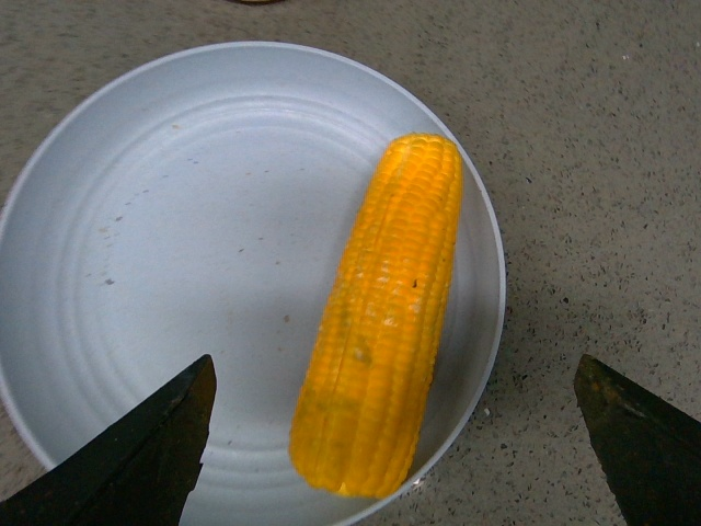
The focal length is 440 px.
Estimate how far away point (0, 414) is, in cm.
19.8
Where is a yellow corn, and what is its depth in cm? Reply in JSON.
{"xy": [383, 312], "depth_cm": 16.7}
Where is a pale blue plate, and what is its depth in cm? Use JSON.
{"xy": [165, 252], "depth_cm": 21.2}
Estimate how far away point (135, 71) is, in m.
0.20
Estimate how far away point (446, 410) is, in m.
0.19
